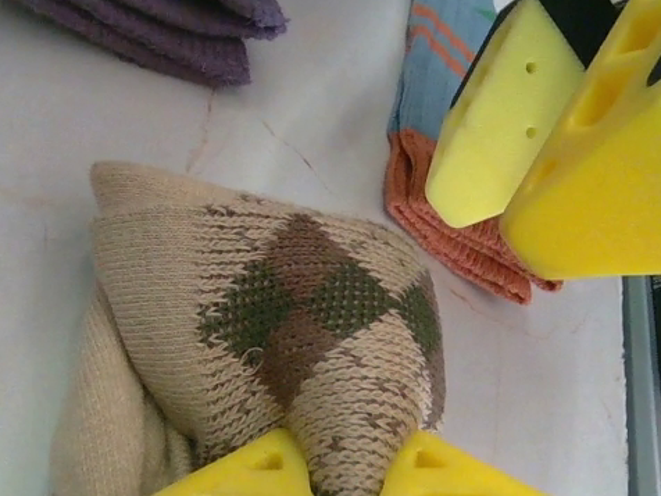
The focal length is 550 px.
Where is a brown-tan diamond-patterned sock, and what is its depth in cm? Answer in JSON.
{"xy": [247, 314], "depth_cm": 8.8}
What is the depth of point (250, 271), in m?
0.09
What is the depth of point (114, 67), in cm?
13.4
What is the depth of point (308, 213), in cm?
9.6
